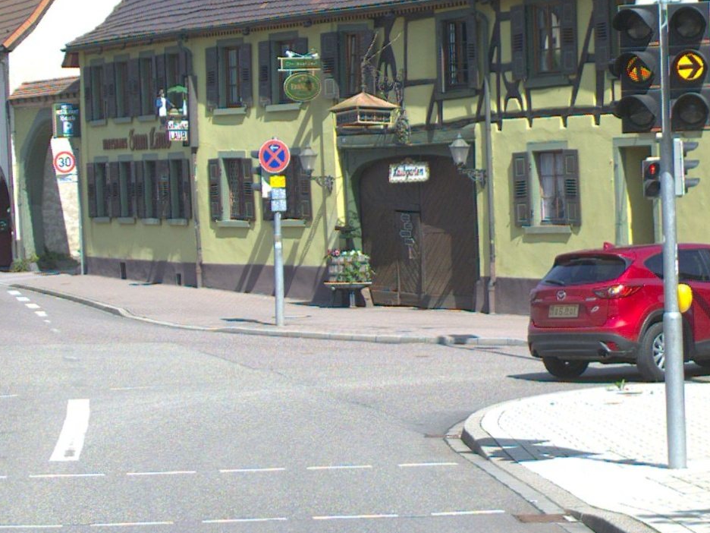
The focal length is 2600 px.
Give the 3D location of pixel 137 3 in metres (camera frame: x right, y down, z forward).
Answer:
(-6.22, -7.48, 74.48)

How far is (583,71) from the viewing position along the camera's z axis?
158 ft

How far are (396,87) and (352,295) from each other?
14.9 feet

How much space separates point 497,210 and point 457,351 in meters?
11.5

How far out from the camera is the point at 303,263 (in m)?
57.1

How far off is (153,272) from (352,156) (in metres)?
11.4

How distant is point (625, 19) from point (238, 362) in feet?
41.8

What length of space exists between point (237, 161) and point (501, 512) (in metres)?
43.1

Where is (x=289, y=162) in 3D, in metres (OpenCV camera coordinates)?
(-1.21, -1.90, 47.88)

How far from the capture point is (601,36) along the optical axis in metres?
47.8

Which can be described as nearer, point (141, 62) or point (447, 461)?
point (447, 461)

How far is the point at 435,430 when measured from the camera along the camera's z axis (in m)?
24.7

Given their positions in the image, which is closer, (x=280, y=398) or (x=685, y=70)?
(x=280, y=398)

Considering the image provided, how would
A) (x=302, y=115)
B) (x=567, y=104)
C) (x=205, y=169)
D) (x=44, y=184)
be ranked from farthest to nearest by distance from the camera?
(x=44, y=184) → (x=205, y=169) → (x=302, y=115) → (x=567, y=104)

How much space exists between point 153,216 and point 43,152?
8759mm

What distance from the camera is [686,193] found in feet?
151

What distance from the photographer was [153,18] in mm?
65727

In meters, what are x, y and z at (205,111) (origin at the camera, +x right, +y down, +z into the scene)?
(-3.41, -3.50, 59.45)

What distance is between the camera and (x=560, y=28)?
48.6 meters

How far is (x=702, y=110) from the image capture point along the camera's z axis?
1790 inches

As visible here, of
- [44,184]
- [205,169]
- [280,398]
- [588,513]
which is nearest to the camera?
[588,513]

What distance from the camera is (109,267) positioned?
6820 centimetres

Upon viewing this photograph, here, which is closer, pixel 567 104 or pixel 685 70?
pixel 685 70
